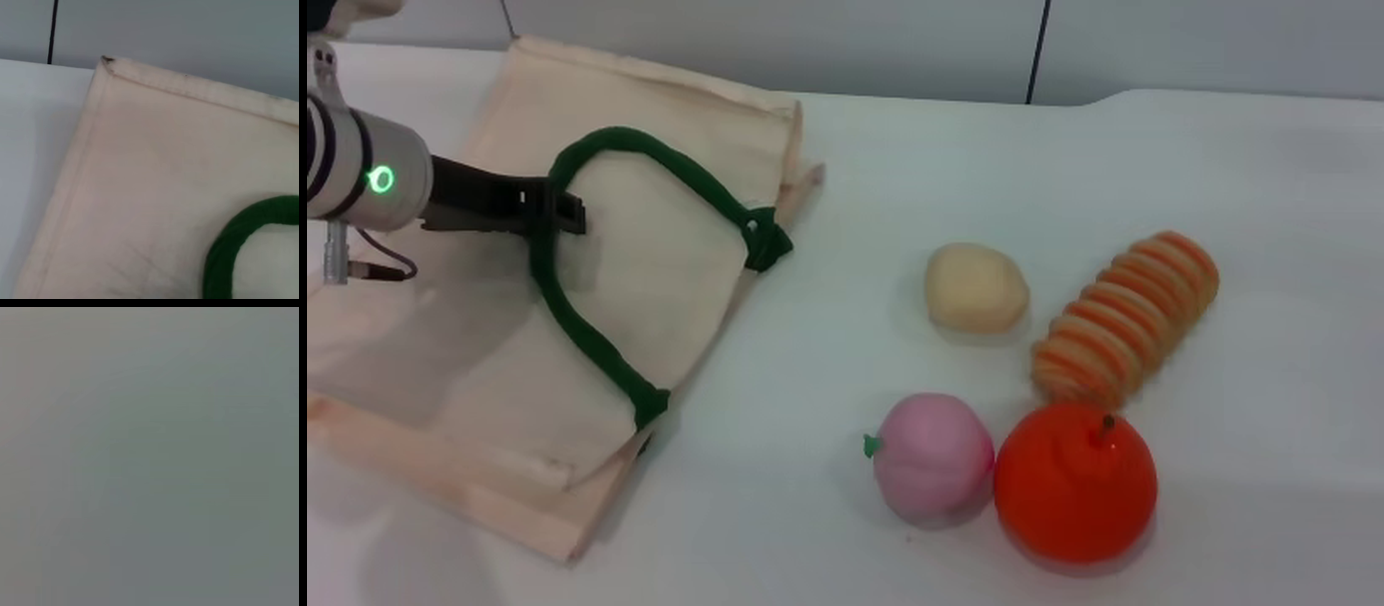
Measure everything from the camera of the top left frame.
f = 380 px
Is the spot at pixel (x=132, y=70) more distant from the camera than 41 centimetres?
no

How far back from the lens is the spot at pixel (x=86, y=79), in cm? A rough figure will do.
Roughly 25 centimetres.

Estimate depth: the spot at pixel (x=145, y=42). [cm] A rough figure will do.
Somewhere near 27 centimetres.

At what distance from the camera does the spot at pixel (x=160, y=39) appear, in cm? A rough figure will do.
27 centimetres.

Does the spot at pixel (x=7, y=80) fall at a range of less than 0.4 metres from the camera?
yes

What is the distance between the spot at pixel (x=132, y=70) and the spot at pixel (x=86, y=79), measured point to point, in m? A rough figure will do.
Looks like 0.04 metres.

